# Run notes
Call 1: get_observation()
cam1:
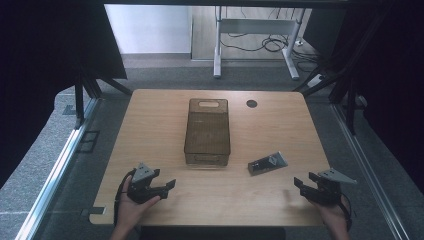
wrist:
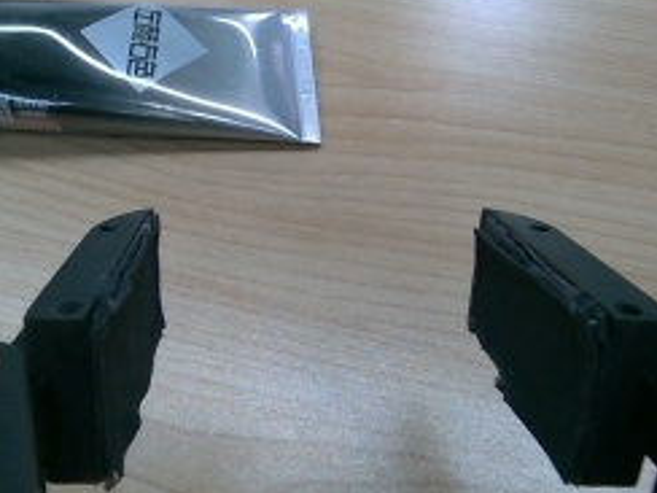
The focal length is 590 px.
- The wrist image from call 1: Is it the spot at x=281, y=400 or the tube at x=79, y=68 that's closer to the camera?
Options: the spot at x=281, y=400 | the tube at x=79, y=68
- the spot at x=281, y=400
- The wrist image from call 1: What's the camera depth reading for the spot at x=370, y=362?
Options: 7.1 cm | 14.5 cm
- 14.5 cm
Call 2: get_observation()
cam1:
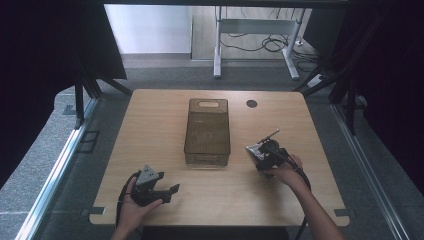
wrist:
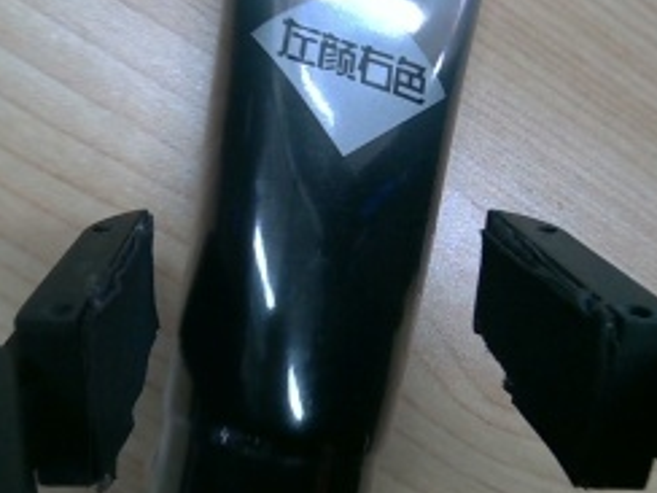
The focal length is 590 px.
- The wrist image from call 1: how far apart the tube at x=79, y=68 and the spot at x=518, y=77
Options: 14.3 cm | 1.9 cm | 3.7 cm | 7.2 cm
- 14.3 cm
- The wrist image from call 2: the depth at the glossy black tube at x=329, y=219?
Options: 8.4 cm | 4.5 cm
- 8.4 cm
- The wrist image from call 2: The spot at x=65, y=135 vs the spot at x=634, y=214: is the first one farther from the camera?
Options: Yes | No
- No
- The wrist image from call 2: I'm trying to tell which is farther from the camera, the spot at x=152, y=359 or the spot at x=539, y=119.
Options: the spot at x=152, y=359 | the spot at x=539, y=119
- the spot at x=539, y=119
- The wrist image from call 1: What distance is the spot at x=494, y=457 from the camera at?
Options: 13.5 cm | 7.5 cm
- 13.5 cm
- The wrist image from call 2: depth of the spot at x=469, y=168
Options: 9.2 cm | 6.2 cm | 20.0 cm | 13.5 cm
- 13.5 cm
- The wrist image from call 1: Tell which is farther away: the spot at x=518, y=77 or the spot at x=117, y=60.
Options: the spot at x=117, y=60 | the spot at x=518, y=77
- the spot at x=518, y=77
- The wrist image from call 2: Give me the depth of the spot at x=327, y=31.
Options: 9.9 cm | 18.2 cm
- 9.9 cm
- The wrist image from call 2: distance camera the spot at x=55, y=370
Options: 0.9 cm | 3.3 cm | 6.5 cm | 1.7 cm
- 6.5 cm
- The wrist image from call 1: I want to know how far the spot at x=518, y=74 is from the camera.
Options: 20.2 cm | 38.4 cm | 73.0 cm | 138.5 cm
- 20.2 cm
